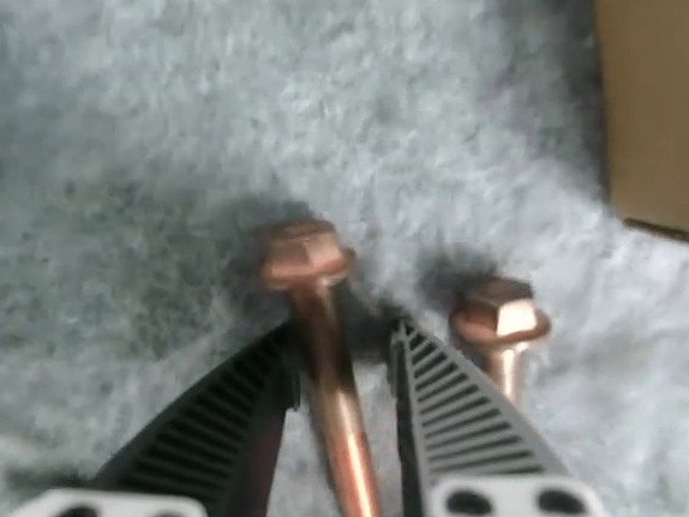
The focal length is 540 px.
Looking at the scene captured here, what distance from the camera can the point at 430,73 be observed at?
9.9cm

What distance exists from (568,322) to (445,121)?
1.87 inches

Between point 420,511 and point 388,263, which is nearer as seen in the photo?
point 420,511

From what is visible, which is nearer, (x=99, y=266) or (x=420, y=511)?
(x=420, y=511)

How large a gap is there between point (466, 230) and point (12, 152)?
0.282ft

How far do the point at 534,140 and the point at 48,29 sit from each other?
90mm

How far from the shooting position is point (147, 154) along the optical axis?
3.91 inches

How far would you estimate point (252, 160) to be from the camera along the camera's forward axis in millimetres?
101

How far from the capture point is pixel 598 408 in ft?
0.379

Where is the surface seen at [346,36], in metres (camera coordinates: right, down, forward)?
(0.000, -0.040, 0.097)

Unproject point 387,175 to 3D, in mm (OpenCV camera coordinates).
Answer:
(8, -16, 103)

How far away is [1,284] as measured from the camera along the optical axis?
0.103 m

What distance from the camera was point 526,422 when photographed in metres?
0.089

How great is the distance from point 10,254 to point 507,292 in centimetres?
9.4

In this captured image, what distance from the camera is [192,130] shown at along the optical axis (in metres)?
0.099

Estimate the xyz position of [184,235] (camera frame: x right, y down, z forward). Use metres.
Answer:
(-0.031, -0.004, 0.103)

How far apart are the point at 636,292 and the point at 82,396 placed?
11.3cm

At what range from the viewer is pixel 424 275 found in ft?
0.352

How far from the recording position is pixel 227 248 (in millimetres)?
104

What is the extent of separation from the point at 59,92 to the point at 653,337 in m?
0.124
